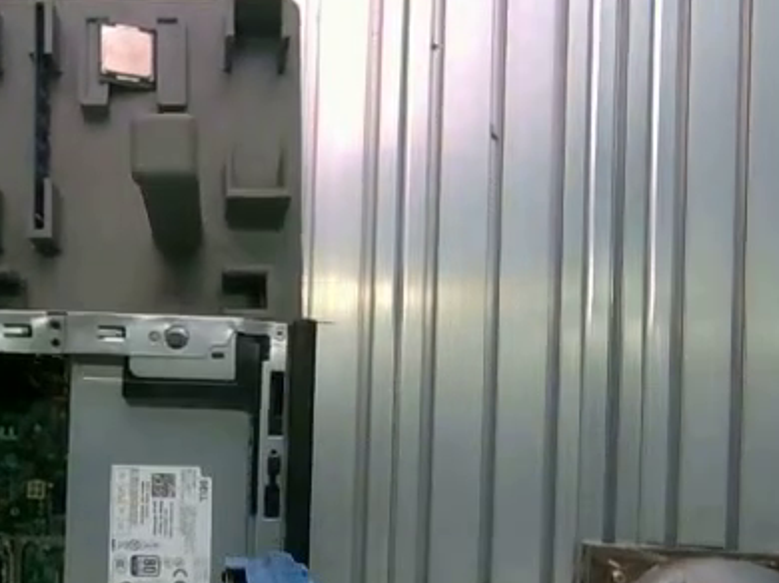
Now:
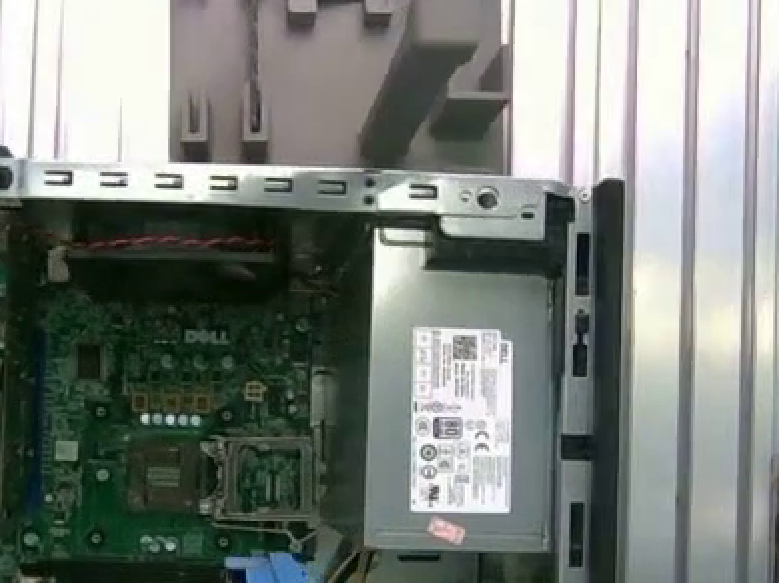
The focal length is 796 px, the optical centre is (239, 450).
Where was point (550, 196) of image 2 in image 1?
[241, 336]
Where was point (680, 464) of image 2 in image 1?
[482, 553]
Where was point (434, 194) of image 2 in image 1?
[122, 335]
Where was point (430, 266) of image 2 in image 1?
[127, 403]
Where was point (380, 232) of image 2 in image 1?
[78, 369]
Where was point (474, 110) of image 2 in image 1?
[261, 205]
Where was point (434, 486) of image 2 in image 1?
out of view
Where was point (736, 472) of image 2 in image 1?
[538, 562]
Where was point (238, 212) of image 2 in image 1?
out of view
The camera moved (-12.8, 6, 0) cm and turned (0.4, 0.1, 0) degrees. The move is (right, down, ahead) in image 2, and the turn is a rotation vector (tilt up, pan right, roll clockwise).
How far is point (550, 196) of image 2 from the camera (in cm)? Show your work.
Match in image 1: (241, 336)
Lens distortion: small
Without the rotation = (241, 336) rotated by (-0.4, -0.1, 0) degrees = (240, 342)
Parallax in x = 240 - 550 = -310 px
Pixels from centre = 240 - 239 = 1 px
Depth = (focal length * move right - pixels from centre * move ahead) / parallax = (796 * (-12.8) - 1 * 0) / (-310) = (-10188.8 - 0) / (-310) = -10188.8 / (-310) = 32.9 cm
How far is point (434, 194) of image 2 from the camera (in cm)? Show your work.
Match in image 1: (122, 335)
Lens distortion: small
Without the rotation = (122, 335) rotated by (-0.4, -0.1, 0) degrees = (121, 341)
Parallax in x = 121 - 434 = -313 px
Pixels from centre = 121 - 239 = -118 px
Depth = (focal length * move right - pixels from centre * move ahead) / parallax = (796 * (-12.8) - (-118) * 0) / (-313) = (-10188.8 - 0) / (-313) = -10188.8 / (-313) = 32.6 cm
